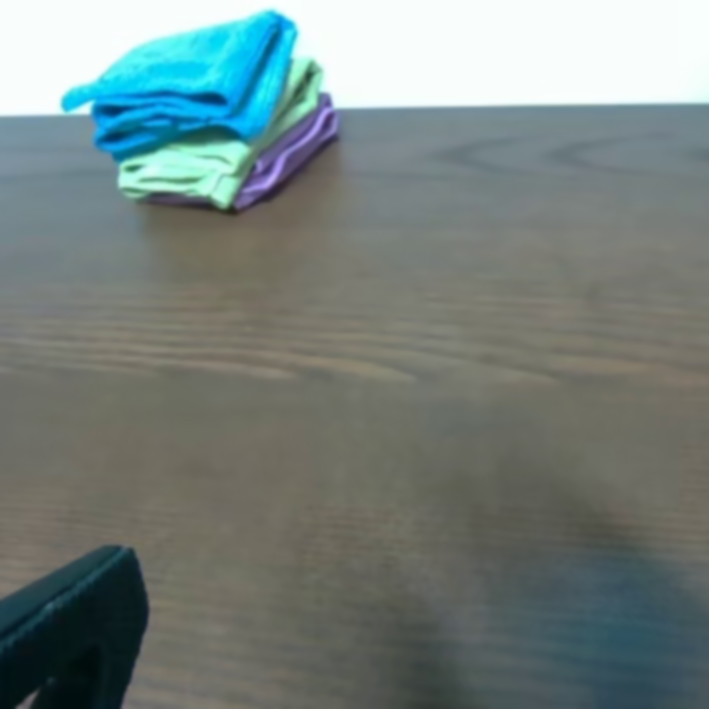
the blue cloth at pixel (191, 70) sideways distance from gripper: 0.159 meters left
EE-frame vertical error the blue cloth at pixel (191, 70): 0.057 meters up
